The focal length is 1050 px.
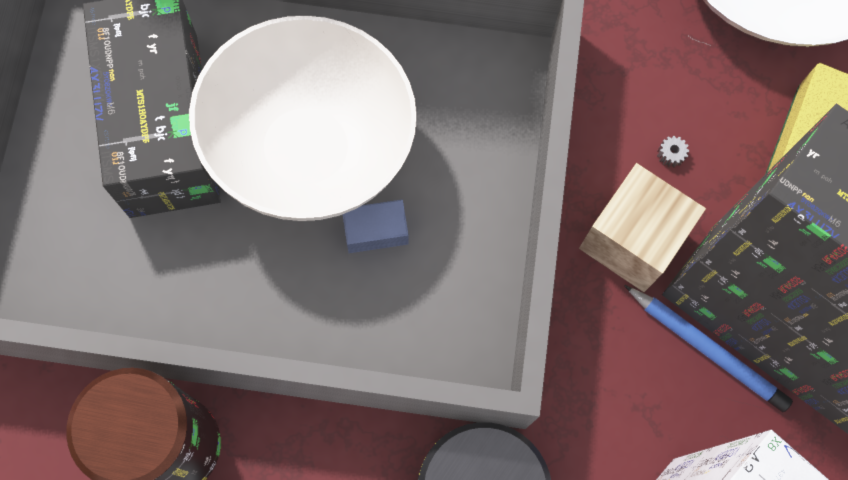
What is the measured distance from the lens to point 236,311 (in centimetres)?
71.4

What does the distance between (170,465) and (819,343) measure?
37.9cm

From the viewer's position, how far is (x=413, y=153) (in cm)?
74.9

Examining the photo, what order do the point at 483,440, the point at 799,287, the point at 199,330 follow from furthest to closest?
the point at 199,330
the point at 483,440
the point at 799,287

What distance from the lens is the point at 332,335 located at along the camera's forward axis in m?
0.711

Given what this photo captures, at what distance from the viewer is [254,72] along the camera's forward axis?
714mm

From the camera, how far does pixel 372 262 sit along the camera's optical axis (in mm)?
726

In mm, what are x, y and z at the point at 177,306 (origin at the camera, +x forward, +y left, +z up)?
(714, 168, -45)

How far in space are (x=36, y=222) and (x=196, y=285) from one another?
0.122 meters

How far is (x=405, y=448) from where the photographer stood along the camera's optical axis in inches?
27.34

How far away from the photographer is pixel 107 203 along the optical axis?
0.733 metres

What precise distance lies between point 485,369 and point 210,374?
0.183m

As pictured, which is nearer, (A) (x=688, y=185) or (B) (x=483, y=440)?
(B) (x=483, y=440)

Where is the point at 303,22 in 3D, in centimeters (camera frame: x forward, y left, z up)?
(69.9, 8.0, 14.5)

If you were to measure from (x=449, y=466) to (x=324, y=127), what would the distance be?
0.803 ft

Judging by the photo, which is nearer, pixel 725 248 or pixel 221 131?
pixel 725 248

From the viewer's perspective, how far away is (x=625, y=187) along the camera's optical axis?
691 millimetres
